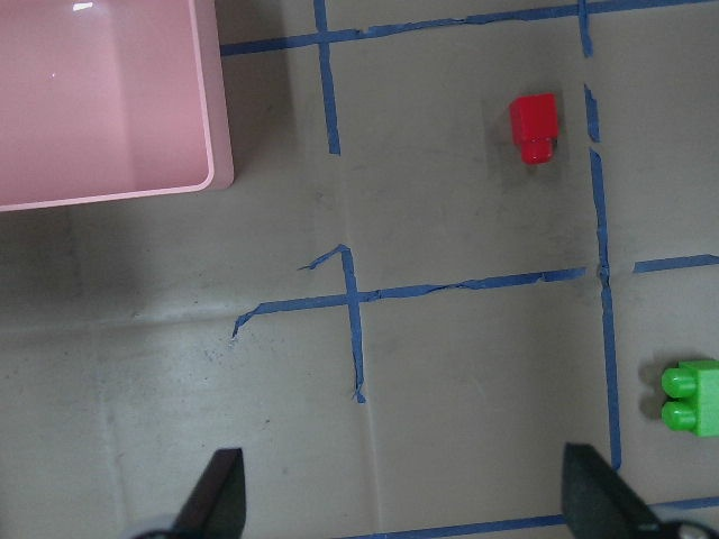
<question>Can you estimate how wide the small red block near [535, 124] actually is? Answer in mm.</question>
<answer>37 mm.</answer>
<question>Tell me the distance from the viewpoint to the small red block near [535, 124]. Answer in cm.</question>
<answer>44.6 cm.</answer>
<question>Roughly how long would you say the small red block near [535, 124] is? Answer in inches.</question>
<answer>2.2 in.</answer>
